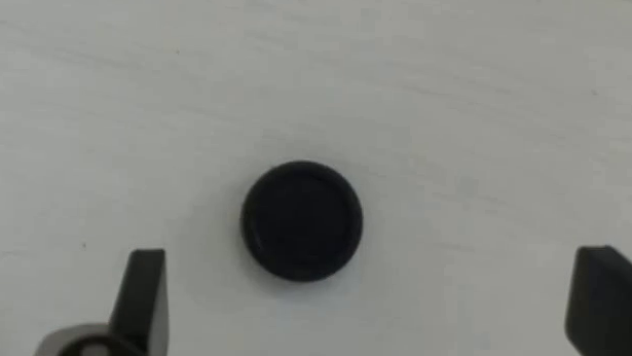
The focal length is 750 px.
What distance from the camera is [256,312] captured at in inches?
7.75

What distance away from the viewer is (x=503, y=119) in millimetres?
211

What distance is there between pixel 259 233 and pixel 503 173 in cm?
6.9

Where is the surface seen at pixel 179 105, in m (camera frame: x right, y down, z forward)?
(-0.036, -0.019, 0.197)

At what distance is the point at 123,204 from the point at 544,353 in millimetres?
119

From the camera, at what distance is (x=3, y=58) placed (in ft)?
0.623

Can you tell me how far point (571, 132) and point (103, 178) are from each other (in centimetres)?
12.7

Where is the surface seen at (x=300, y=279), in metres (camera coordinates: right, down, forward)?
(-0.004, 0.026, 0.193)

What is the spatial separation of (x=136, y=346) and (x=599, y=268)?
0.091 metres

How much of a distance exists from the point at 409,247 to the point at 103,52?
0.316 ft

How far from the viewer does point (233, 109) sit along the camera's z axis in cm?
19.9

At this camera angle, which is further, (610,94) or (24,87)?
(610,94)

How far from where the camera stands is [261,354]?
0.644 ft

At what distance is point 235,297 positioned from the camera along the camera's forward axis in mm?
196

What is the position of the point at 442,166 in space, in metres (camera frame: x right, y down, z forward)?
(0.033, -0.003, 0.208)

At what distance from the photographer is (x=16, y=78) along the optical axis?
190 mm

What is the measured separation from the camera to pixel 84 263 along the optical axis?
190mm

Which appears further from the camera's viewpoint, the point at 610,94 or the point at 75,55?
the point at 610,94

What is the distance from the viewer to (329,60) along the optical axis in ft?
0.670
